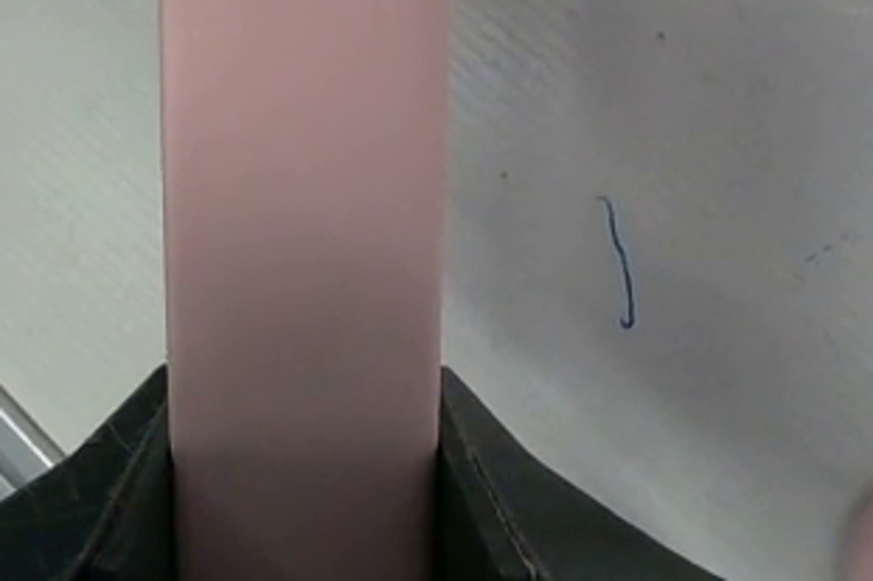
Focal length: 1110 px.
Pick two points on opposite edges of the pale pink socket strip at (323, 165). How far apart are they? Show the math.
Actual size ≈ 2.6 cm
Opposite edges: (167, 165), (444, 165)
Size in pixels = 444 - 167 = 277 px
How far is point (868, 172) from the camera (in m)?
0.168
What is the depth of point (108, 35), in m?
0.238
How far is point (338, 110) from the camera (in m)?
0.102
